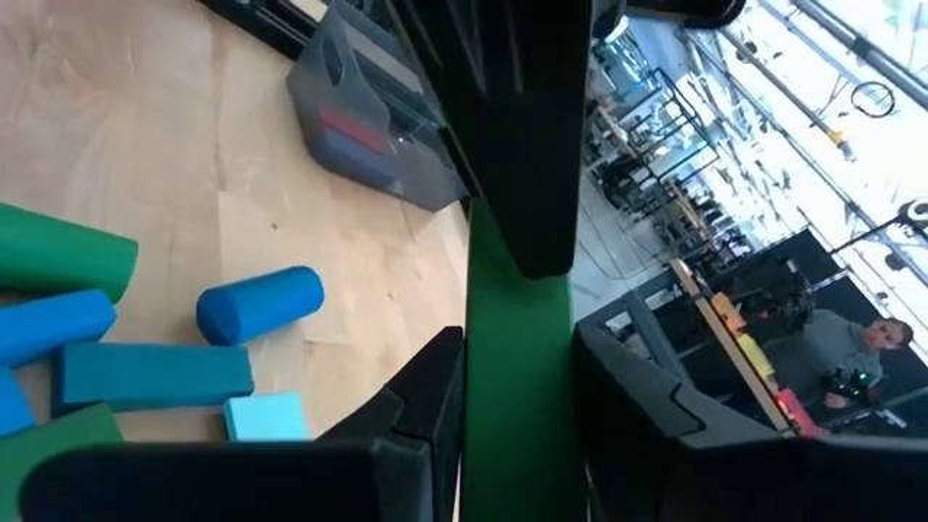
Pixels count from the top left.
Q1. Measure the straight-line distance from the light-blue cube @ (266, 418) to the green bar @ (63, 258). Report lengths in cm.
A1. 10.2cm.

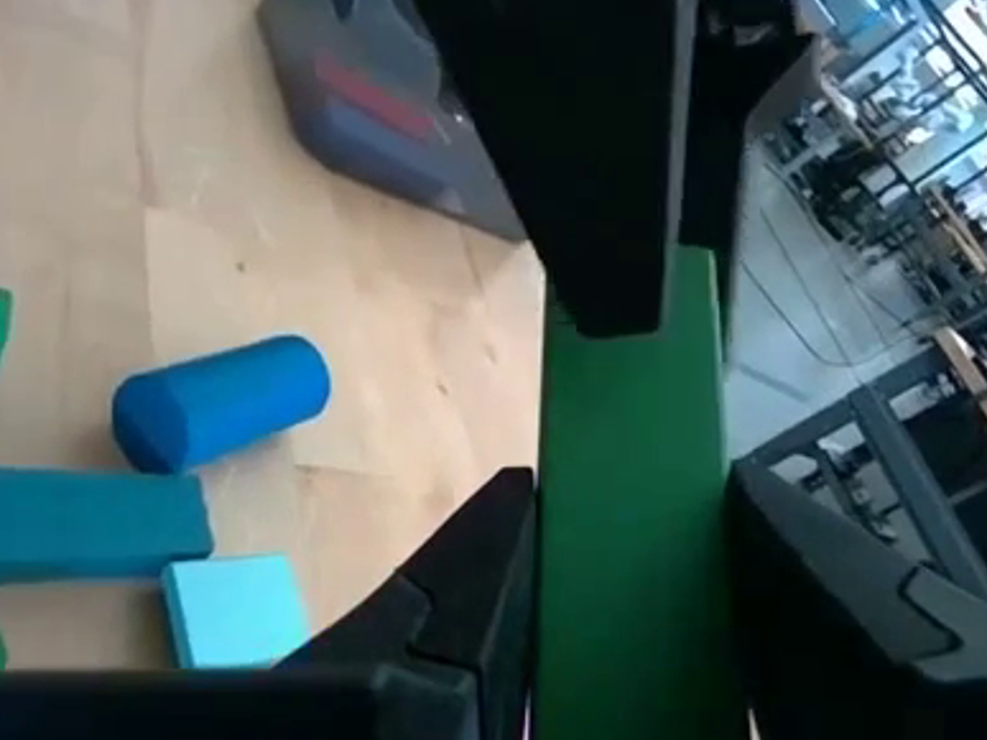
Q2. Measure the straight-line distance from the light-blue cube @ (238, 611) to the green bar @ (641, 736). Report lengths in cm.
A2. 16.0cm.

